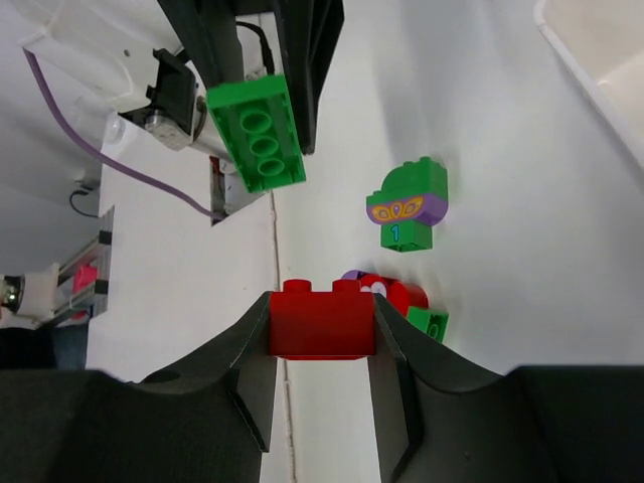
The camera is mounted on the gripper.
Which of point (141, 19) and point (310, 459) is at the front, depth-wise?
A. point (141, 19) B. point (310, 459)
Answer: B
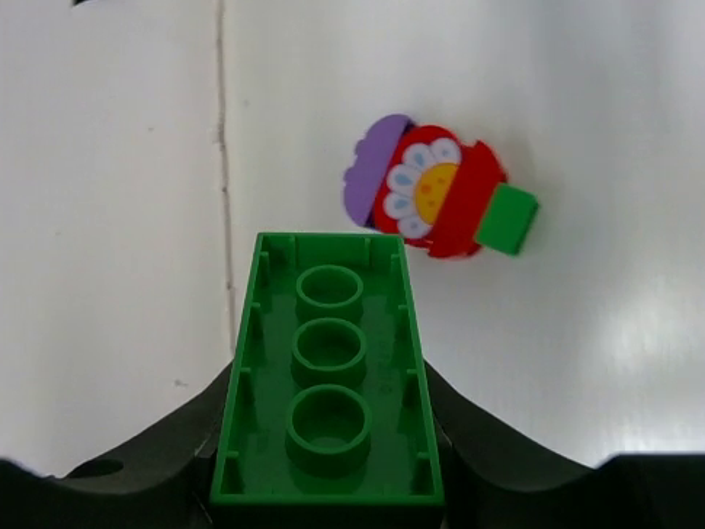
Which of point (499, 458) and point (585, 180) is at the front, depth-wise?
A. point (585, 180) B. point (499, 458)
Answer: B
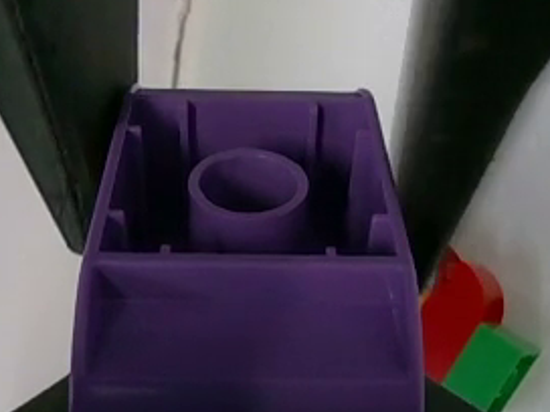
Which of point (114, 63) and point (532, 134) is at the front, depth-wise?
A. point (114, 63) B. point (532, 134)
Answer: A
